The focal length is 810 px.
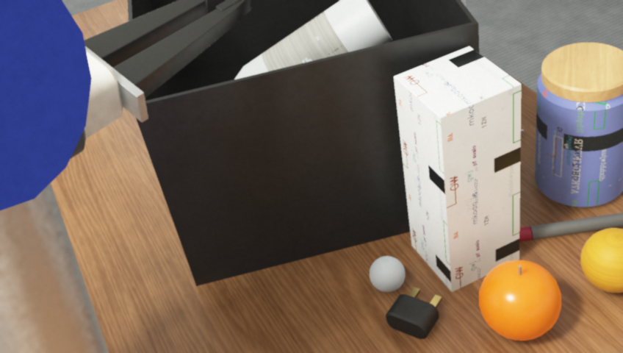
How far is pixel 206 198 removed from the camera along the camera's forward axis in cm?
74.6

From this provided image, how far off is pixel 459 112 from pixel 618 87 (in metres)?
0.184

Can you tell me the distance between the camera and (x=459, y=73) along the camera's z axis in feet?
2.192

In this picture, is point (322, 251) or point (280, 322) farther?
point (322, 251)

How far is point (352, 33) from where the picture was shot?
0.770 m

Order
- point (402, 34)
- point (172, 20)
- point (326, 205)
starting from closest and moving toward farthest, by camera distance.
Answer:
point (172, 20), point (326, 205), point (402, 34)

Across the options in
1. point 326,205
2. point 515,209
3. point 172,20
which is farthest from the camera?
point 326,205

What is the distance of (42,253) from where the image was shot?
0.418 m

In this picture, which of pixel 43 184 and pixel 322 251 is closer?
pixel 43 184

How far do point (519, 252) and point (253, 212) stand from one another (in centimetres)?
25.3

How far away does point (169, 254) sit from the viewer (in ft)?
2.800

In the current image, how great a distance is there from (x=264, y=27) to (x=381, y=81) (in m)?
0.425

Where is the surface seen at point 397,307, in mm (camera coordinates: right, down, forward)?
(77, 116, 721)

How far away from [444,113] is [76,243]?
463mm

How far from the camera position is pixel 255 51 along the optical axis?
3.652 ft

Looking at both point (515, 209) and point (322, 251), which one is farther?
point (322, 251)

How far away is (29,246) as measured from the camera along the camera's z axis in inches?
16.06

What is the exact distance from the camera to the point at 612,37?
7.697ft

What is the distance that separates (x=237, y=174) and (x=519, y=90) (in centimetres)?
25.8

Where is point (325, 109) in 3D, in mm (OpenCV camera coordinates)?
(12, -59, 712)

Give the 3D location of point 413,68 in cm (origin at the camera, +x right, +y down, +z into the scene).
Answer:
(8.9, -9.4, 70.3)

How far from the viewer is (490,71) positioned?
663 mm

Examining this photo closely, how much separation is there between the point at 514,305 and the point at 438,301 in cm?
8.6
